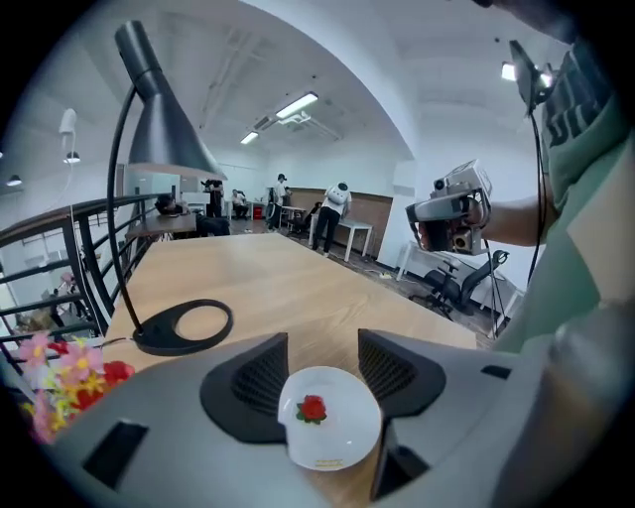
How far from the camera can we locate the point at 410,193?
2394mm

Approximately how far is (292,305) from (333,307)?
113mm

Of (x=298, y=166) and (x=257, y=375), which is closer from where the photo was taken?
(x=257, y=375)

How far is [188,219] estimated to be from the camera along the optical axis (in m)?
1.237

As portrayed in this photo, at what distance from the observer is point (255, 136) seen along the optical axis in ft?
11.964

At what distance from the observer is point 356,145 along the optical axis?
117.18 inches

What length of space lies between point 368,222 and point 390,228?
2.176 ft

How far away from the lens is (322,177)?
3.834m

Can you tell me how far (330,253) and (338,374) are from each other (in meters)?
3.180

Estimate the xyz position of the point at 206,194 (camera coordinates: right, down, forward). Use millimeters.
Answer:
(-2684, -1485, 2906)

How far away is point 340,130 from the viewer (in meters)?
3.112

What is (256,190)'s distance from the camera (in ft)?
19.503

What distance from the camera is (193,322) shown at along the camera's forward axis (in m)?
0.245

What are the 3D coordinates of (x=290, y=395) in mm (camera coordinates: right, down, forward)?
(-43, 196, 166)

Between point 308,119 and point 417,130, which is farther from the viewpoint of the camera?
point 308,119

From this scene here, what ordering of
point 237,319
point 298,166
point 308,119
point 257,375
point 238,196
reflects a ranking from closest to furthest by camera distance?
point 257,375
point 237,319
point 308,119
point 298,166
point 238,196

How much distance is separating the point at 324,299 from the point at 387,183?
3162 millimetres
